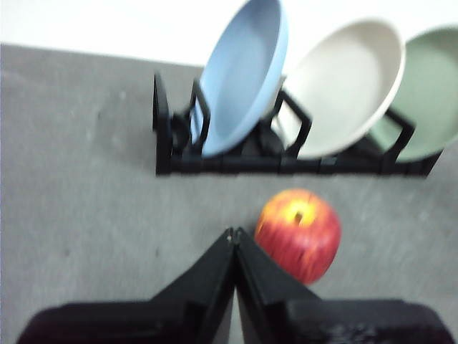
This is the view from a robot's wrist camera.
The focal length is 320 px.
**Sideways move to line up with the apple, please. Give it in centimetres.**
5.0 cm right.

**How far should you strafe to line up with the rack seen at (261, 153), in centimetres?**
3.7 cm right.

**if the hand moves 70 cm straight ahead, does it still fall short of the rack seen at (261, 153)
(yes/no)**
No.

**How far to go forward till I'm level with the apple, in centimetres?**
12.2 cm.

